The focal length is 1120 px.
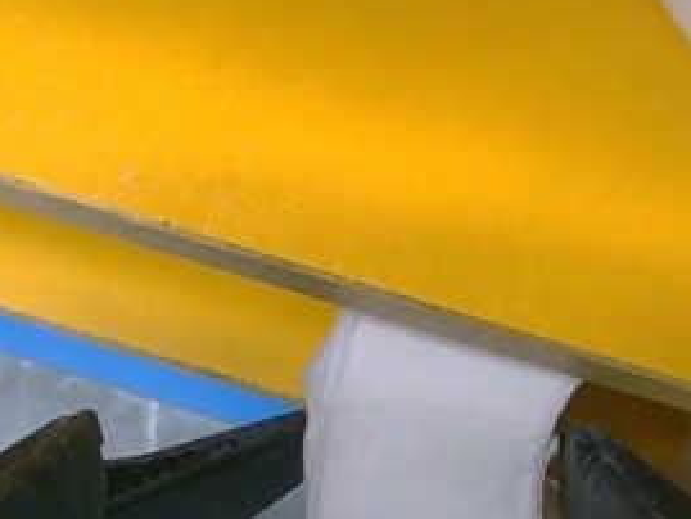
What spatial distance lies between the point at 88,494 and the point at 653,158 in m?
0.082

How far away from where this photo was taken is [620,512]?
110 mm

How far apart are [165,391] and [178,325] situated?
13.2 cm

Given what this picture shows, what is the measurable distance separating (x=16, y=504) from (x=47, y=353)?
0.277 m

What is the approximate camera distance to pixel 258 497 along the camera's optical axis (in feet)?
0.702

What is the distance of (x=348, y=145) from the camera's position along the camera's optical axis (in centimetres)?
12.0

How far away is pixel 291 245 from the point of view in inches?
4.65

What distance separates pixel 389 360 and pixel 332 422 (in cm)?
1.4

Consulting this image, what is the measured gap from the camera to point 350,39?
0.123 m

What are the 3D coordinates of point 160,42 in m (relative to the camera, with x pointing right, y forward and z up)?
(-0.020, 0.123, 0.024)

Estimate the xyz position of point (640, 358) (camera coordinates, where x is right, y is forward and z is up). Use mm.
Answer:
(31, 115, -10)

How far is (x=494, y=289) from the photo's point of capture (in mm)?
117

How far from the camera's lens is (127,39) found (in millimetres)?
123

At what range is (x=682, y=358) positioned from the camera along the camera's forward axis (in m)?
0.115

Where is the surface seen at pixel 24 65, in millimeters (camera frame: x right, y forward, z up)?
(-35, 123, 21)

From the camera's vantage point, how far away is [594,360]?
11.7cm
